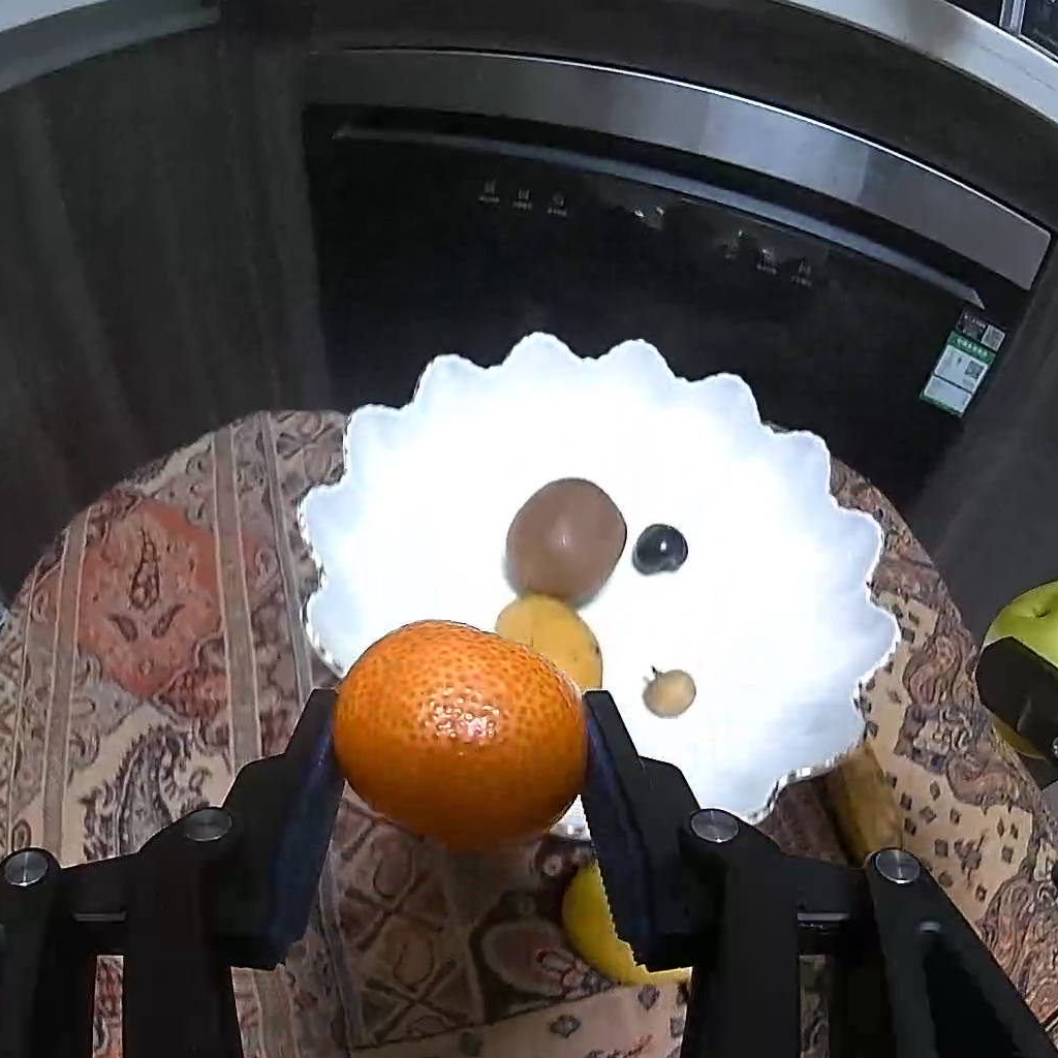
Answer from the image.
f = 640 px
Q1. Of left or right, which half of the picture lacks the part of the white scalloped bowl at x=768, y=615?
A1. left

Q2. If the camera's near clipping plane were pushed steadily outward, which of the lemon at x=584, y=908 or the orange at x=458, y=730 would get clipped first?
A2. the orange

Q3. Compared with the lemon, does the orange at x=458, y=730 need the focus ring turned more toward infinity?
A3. no

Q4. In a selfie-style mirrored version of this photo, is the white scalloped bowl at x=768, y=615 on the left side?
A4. yes

